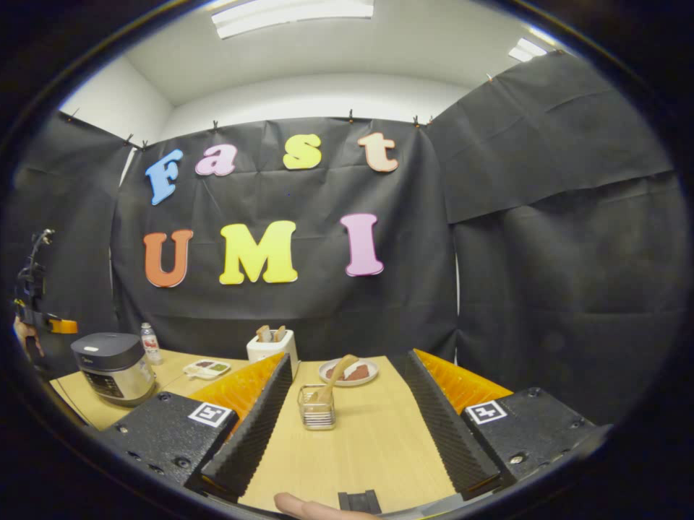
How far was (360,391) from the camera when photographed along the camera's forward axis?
22.25 inches

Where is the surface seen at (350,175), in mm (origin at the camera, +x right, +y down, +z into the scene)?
(21, -486, 1105)

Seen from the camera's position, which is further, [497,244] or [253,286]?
[253,286]

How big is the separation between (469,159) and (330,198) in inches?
28.83

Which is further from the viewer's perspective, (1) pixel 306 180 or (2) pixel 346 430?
(1) pixel 306 180

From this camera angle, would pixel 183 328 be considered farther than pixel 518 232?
Yes

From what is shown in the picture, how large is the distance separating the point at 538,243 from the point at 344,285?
816 mm

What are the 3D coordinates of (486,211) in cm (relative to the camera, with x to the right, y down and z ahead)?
(61.0, -24.4, 86.6)

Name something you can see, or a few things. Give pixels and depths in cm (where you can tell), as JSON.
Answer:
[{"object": "wooden spoon", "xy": [338, 374], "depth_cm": 45.8}, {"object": "wooden table", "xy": [370, 448]}, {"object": "chopstick holder", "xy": [316, 406], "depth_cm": 38.8}]

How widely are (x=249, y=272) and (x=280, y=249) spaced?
18.1 cm

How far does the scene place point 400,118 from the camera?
1293mm

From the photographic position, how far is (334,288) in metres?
0.99

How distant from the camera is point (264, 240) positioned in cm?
99.6

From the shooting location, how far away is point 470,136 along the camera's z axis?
2.978 ft

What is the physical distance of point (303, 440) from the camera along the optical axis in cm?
33.1

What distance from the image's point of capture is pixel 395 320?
1006 mm

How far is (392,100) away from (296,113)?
73.2 cm

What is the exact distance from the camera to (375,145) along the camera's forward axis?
1.17 metres
